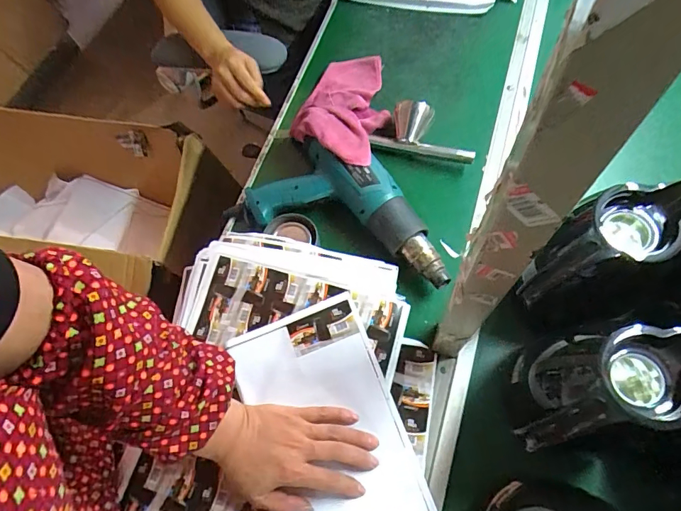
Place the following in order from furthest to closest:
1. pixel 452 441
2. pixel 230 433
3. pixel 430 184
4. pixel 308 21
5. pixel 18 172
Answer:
pixel 18 172 → pixel 308 21 → pixel 430 184 → pixel 452 441 → pixel 230 433

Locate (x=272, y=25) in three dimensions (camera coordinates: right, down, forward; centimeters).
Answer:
(-14.1, -47.8, 90.6)

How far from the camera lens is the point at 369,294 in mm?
525

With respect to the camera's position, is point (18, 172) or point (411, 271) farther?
point (18, 172)

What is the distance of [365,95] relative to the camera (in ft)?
2.17

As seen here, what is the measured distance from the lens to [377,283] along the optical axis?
21.21 inches

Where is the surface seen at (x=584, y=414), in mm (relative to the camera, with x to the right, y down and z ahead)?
(186, 121, 323)

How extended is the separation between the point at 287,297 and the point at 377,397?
0.16 meters

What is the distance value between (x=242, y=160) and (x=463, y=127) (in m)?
0.82

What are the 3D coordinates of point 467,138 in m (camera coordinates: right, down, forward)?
(0.236, -0.217, 0.792)

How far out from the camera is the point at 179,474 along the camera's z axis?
48.7cm

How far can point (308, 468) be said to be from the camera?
17.54 inches

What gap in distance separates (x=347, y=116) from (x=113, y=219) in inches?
39.84

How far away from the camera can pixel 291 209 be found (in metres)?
0.62

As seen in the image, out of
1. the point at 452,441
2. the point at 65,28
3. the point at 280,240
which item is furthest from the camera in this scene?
the point at 65,28

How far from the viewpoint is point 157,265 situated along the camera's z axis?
2.710 feet

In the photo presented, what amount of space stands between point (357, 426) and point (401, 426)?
4.9 cm

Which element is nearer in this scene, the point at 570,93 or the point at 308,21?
the point at 570,93

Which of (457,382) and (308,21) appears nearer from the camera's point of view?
(457,382)

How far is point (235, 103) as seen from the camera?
0.75m

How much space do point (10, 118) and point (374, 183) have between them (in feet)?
3.57

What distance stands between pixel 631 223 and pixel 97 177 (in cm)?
129.6

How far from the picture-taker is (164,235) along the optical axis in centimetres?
136.3
